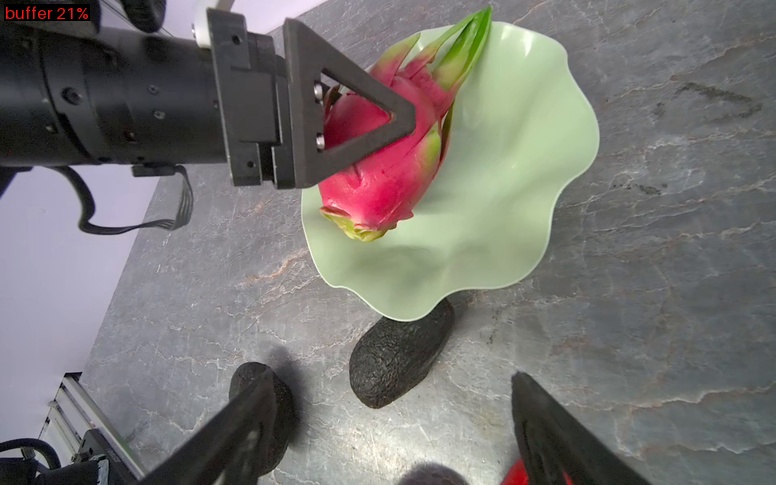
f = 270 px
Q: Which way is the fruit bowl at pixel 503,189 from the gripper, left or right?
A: right
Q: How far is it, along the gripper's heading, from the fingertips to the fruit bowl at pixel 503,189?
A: approximately 5.9 inches
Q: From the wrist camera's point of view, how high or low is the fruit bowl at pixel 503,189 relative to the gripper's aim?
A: up by 0.7 inches
